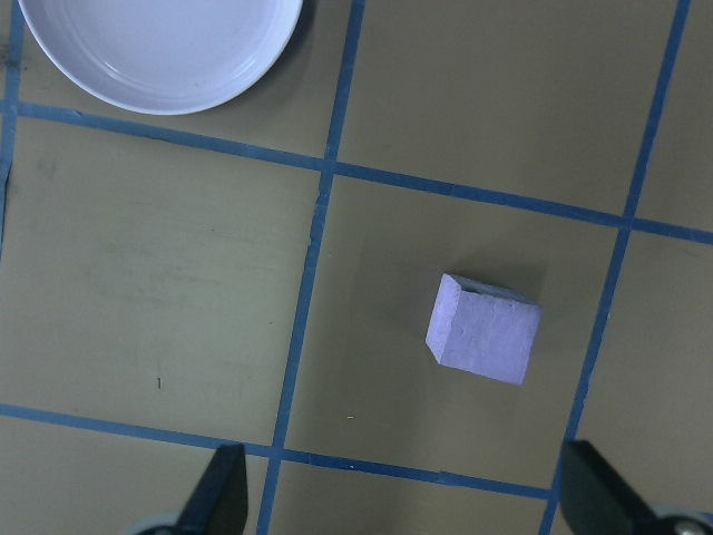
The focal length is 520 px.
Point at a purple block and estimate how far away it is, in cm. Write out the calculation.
Position in the image: (484, 326)
Endpoints: (432, 316), (531, 342)
Apparent span = sqrt((531 - 432)^2 + (342 - 316)^2) = 102 px
True span ≈ 7.5 cm
Depth = focal length * true span / apparent span = 520 * 7.5 / 102 = 38.2 cm
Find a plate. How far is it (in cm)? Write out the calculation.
Position in the image: (149, 56)
Endpoints: (49, 57), (276, 57)
Apparent span = 276 - 49 = 227 px
True span ≈ 15.5 cm
Depth = focal length * true span / apparent span = 520 * 15.5 / 227 = 35.5 cm
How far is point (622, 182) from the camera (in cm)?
40.3
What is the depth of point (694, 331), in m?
0.423
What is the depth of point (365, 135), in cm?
39.1
